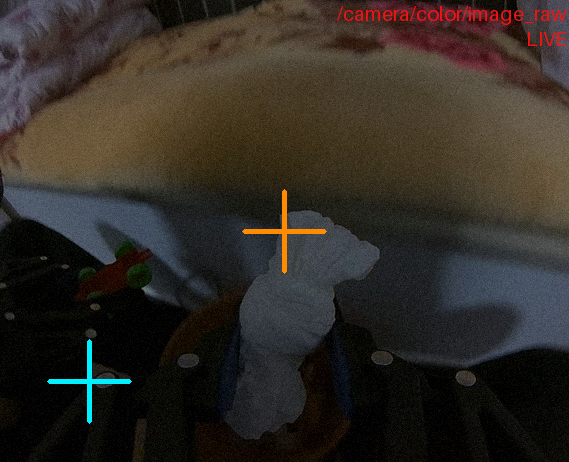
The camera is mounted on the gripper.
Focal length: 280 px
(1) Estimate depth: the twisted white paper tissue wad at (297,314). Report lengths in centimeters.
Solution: Approximately 9.6 cm
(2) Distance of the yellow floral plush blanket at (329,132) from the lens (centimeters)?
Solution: Approximately 14.0 cm
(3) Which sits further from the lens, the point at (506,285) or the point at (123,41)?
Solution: The point at (123,41)
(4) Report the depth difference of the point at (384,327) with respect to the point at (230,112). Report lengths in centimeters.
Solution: Approximately 19.0 cm
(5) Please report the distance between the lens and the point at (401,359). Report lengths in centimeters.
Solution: Approximately 7.4 cm
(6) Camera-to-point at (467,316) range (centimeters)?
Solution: Approximately 27.1 cm
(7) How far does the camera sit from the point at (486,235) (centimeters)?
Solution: Approximately 14.6 cm
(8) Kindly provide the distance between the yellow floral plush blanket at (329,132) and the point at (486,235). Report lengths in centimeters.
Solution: Approximately 11.8 cm
